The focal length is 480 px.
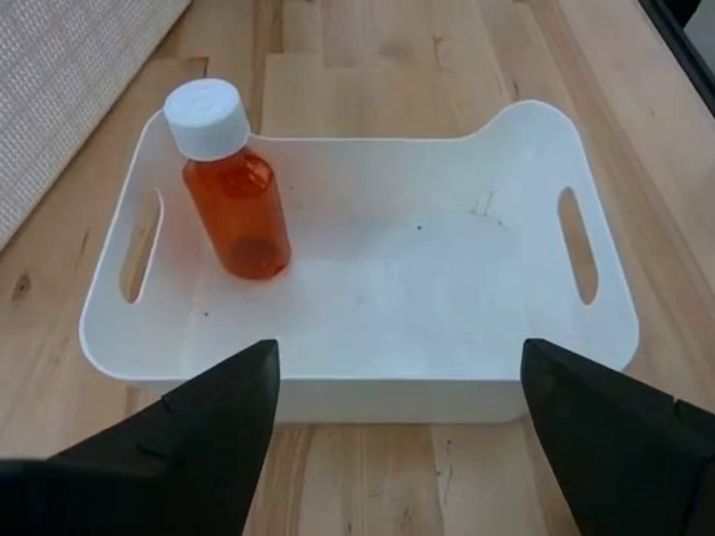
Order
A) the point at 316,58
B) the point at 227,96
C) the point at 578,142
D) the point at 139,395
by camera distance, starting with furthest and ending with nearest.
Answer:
the point at 316,58 → the point at 139,395 → the point at 578,142 → the point at 227,96

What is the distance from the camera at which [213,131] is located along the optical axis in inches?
7.37

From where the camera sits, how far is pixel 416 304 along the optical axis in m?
0.261

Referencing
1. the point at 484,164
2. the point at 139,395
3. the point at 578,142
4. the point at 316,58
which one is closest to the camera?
the point at 578,142

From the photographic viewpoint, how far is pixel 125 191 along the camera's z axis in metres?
0.203

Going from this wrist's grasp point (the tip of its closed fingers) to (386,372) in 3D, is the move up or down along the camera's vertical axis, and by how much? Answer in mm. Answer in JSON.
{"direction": "down", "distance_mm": 32}

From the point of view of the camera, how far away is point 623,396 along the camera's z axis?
74 mm

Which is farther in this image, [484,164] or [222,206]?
[484,164]

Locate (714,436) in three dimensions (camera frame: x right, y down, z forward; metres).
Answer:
(0.046, 0.022, 0.062)

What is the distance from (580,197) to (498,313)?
78 millimetres

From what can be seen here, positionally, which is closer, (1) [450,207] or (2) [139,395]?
(2) [139,395]

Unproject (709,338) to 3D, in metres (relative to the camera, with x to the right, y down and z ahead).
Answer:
(0.185, 0.037, 0.250)

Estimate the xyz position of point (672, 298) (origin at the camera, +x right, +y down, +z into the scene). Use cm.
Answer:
(17.4, 1.7, 26.3)

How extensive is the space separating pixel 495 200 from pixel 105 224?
0.236 m

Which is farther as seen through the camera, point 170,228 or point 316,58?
point 316,58

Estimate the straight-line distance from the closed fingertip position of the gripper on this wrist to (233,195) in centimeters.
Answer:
13.3

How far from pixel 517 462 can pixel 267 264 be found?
157 millimetres

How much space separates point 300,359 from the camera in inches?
9.66

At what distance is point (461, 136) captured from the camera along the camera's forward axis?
330 millimetres

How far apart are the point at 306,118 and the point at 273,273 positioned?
0.131 m

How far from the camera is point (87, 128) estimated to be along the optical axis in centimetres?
32.2

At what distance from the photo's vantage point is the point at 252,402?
8.5 centimetres

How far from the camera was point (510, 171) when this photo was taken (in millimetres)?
270

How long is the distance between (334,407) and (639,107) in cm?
30.7

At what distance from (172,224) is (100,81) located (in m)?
0.155

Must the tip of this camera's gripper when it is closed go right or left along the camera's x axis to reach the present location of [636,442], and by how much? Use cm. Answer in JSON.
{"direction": "right", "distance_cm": 2.9}

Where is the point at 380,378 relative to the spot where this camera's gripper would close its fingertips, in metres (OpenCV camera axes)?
(-0.003, 0.017, 0.051)
